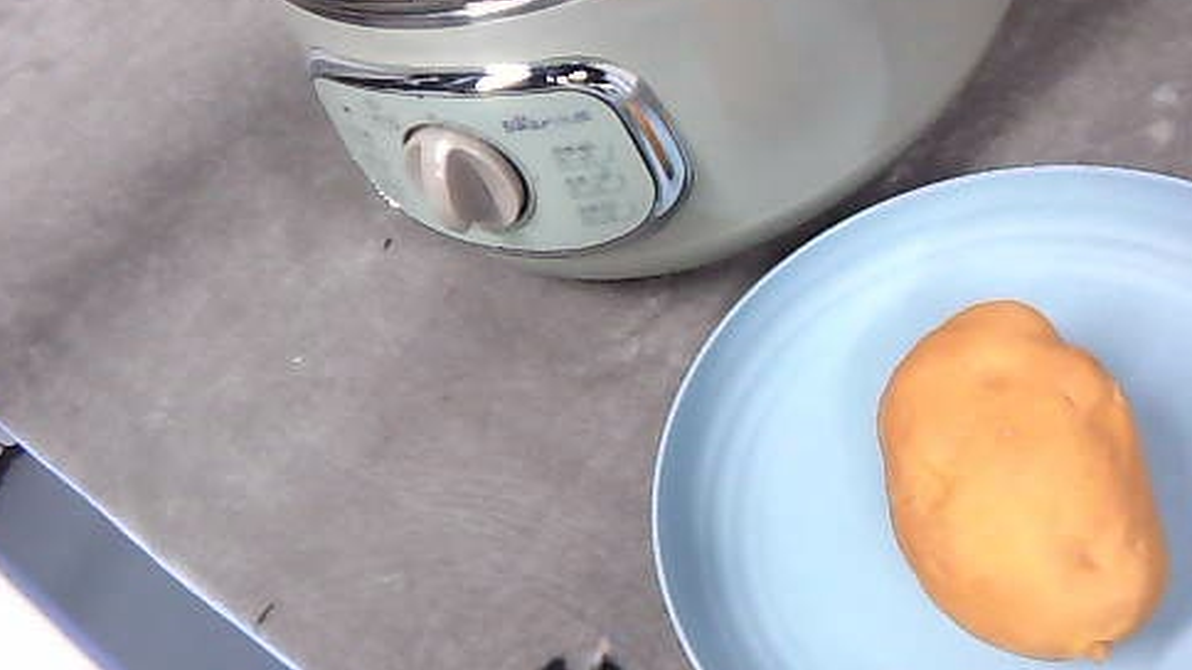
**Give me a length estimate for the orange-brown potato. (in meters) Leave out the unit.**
0.092

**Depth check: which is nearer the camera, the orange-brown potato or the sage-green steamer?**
orange-brown potato

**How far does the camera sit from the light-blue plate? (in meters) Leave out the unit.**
0.332

